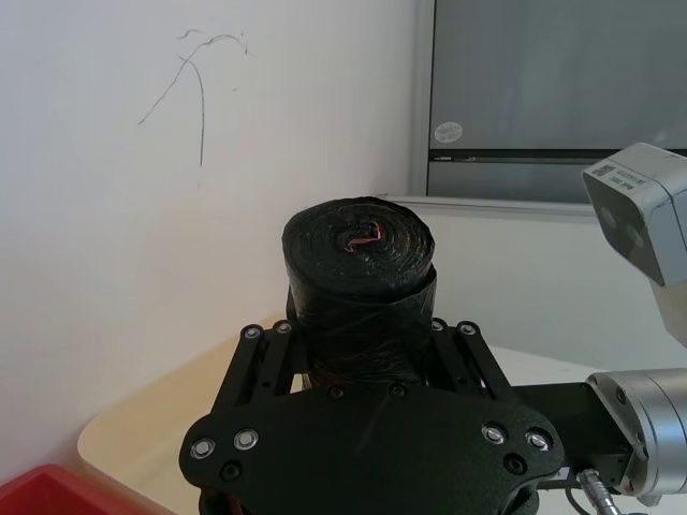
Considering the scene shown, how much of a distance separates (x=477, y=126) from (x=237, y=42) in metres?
0.721

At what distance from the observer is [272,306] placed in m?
0.669

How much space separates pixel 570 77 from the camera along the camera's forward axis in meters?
0.942

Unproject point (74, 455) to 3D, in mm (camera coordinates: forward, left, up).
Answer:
(380, 244, -179)

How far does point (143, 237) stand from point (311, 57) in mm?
391

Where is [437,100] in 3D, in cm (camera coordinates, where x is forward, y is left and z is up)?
(107.9, -24.3, 40.7)

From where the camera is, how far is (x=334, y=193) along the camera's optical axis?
806 mm

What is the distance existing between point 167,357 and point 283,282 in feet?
0.824

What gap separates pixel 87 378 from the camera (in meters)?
0.386

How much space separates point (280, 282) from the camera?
68.4 centimetres

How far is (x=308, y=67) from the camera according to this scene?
640 millimetres

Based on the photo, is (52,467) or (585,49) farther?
(585,49)

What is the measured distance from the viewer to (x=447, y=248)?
2.847ft

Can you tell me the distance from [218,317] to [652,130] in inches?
37.88

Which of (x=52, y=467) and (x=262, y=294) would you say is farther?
(x=262, y=294)

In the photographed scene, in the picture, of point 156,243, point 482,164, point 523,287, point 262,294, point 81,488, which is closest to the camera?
point 81,488

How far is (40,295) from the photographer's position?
1.118 feet

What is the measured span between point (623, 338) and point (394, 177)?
2.066 feet

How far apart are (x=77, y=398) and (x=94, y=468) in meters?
0.068

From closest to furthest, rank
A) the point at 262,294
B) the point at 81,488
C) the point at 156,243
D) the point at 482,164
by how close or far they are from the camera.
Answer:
the point at 81,488
the point at 156,243
the point at 262,294
the point at 482,164

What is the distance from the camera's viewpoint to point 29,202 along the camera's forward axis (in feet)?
1.064

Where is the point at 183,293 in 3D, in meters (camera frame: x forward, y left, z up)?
(0.490, 0.185, -0.040)
